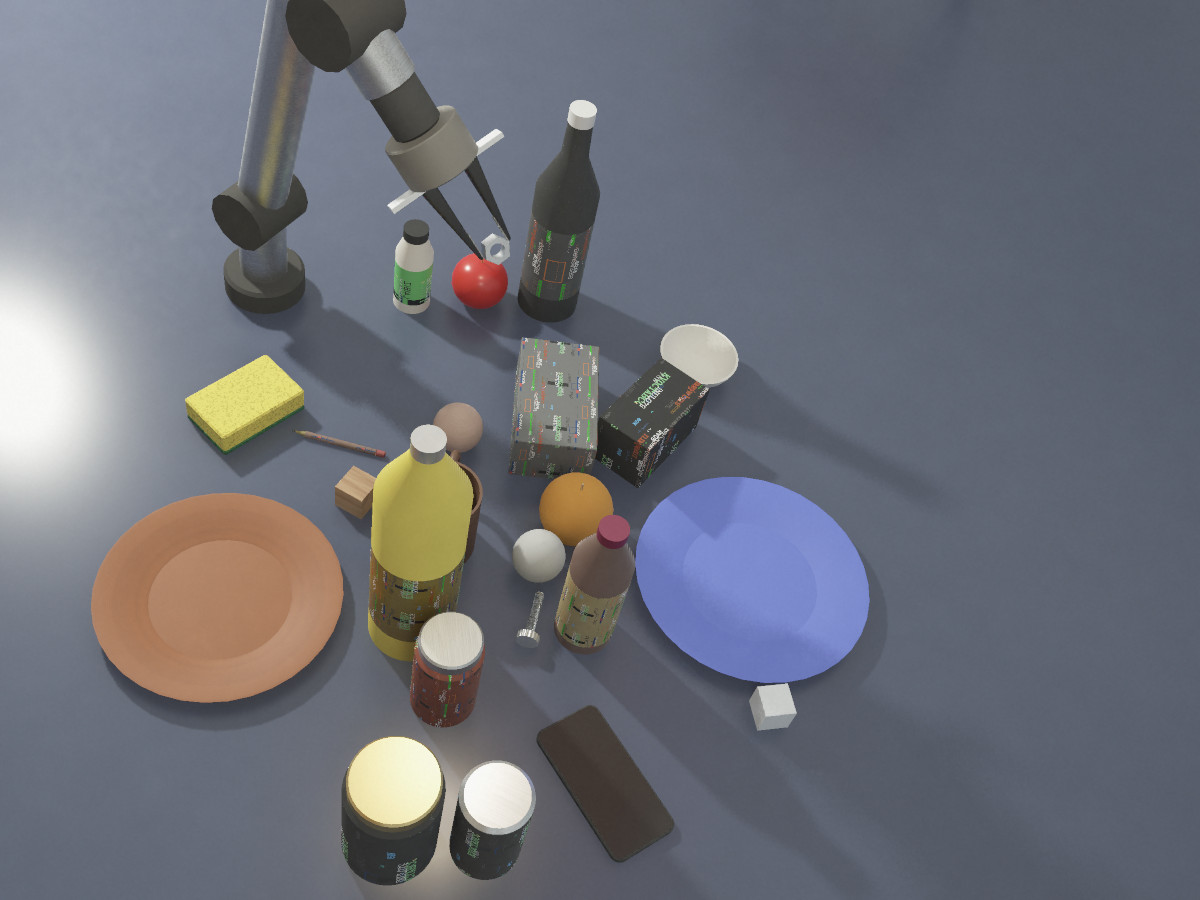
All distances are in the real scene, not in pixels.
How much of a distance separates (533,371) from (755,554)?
1.076ft

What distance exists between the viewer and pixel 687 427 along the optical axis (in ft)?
4.824

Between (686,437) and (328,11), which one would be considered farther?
(686,437)

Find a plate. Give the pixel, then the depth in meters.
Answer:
(217,597), 1.262 meters

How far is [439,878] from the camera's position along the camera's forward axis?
113.3 cm

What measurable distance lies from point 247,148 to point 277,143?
1.78 inches

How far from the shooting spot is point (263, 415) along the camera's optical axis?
4.514 feet

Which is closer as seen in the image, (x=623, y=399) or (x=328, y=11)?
(x=328, y=11)

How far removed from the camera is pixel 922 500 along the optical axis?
150.0 centimetres

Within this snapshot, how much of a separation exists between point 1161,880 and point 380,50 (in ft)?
3.612

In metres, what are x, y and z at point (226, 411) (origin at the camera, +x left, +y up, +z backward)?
(0.410, 0.042, -1.369)

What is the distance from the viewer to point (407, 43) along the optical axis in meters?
1.876

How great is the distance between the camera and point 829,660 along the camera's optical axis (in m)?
1.323

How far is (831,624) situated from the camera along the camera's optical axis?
1.357 meters

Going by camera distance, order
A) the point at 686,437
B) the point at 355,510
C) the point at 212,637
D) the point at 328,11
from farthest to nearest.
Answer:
the point at 686,437 > the point at 355,510 > the point at 212,637 > the point at 328,11

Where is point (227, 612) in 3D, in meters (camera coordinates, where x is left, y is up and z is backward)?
(0.374, -0.163, -1.254)

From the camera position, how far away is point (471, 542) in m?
1.319

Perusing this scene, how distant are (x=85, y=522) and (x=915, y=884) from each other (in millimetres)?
910
